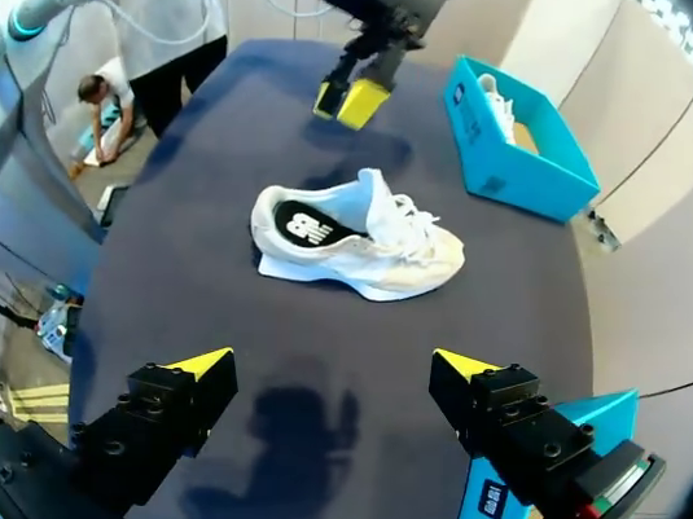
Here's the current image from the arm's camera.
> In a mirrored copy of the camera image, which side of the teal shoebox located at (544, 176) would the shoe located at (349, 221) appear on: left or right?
right
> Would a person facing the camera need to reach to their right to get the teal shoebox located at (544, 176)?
no
